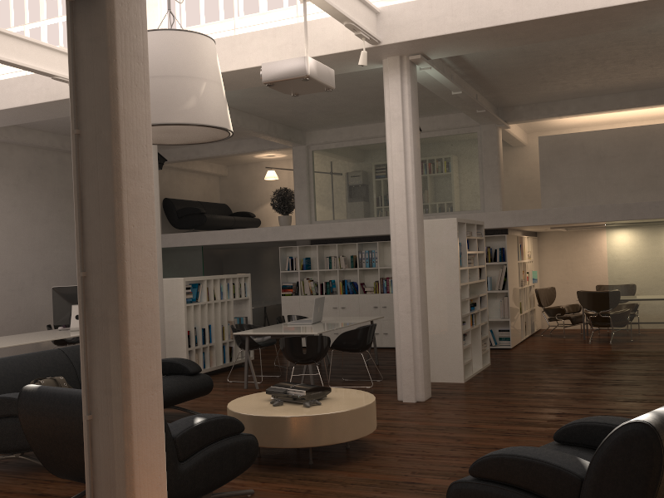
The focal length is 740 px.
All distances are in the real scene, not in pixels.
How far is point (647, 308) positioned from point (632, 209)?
202 cm

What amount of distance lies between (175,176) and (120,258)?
17.6m

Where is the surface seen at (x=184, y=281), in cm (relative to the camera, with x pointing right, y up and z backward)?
(-265, -59, -1331)

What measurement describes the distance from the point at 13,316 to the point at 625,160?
13775 millimetres

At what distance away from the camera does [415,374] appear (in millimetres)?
10600

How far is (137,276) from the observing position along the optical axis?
494 cm

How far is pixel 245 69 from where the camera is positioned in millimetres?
11036

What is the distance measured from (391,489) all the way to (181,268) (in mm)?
13590

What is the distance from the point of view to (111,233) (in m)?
4.83

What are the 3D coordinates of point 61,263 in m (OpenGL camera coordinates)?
(-6.44, -0.36, -17.62)

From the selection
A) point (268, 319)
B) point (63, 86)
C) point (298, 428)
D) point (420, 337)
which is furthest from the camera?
point (268, 319)

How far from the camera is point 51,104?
1276 cm

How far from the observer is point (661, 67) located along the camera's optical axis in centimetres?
1338

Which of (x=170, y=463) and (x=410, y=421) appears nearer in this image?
(x=170, y=463)

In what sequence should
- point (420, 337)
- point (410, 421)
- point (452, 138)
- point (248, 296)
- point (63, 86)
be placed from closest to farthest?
point (410, 421) < point (420, 337) < point (63, 86) < point (248, 296) < point (452, 138)

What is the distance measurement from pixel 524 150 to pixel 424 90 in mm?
6704

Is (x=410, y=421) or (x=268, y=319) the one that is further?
(x=268, y=319)

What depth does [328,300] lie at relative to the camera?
1764cm

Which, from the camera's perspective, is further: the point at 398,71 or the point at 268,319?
the point at 268,319

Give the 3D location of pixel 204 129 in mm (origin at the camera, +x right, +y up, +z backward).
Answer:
(-1448, 1362, -8416)

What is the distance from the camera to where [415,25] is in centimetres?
983

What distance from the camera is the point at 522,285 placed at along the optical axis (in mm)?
17301

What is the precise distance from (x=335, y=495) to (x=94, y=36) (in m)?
4.25
